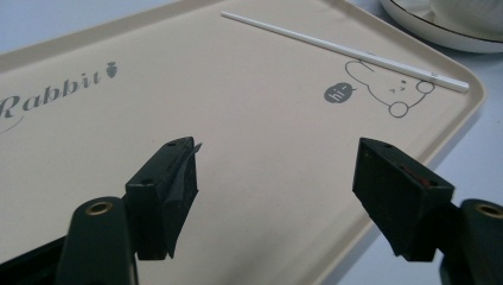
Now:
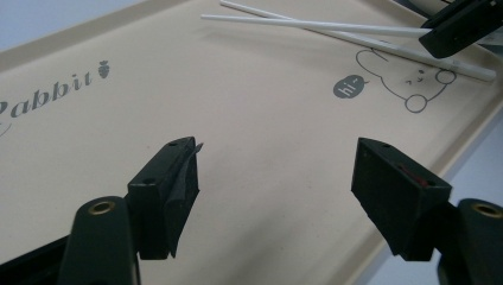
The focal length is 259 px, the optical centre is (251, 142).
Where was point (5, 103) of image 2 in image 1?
[17, 97]
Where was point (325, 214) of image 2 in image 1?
[315, 204]
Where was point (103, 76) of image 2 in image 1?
[111, 76]
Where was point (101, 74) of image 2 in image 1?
[109, 74]
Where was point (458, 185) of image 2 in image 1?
hidden
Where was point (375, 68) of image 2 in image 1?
[362, 77]
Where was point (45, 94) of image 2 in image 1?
[56, 90]
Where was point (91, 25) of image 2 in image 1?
[101, 29]
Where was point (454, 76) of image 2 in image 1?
[433, 87]
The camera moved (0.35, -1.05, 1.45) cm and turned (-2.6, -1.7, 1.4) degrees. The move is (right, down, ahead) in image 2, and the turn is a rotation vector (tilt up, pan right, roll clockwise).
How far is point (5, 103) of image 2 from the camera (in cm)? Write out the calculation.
In image 1: (17, 97)
Lens distortion: small
With the camera's turn undone = (17, 97) rotated by (2.6, 1.7, -1.4) degrees = (28, 92)
Disparity in x = 28 - 5 = 23 px
Pixels from centre = 28 - 251 = -223 px
Depth = (focal length · move right - pixels from centre · move ahead) / disparity = (259 · 0.35 - (-223) · 1.45) / 23 = (90.65 - (-323.35)) / 23 = 414 / 23 = 18.0 cm
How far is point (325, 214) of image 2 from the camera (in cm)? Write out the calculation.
In image 1: (315, 204)
Lens distortion: small
With the camera's turn undone = (315, 204) rotated by (2.6, 1.7, -1.4) degrees = (324, 190)
Disparity in y = 190 - 214 = -24 px
Pixels from centre = 190 - 142 = 48 px
Depth = (focal length · move down - pixels from centre · move ahead) / disparity = (259 · (-1.05) - 48 · 1.45) / (-24) = (-271.95 - 69.6) / (-24) = -341.55 / (-24) = 14.2 cm
